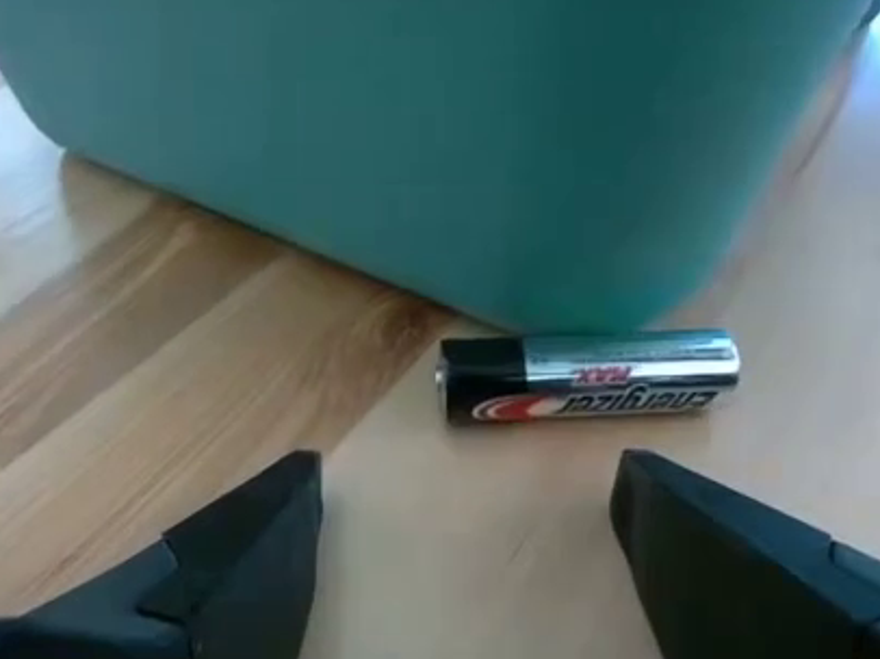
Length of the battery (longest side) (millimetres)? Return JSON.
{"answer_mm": 52}
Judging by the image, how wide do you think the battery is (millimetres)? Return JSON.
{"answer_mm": 14}
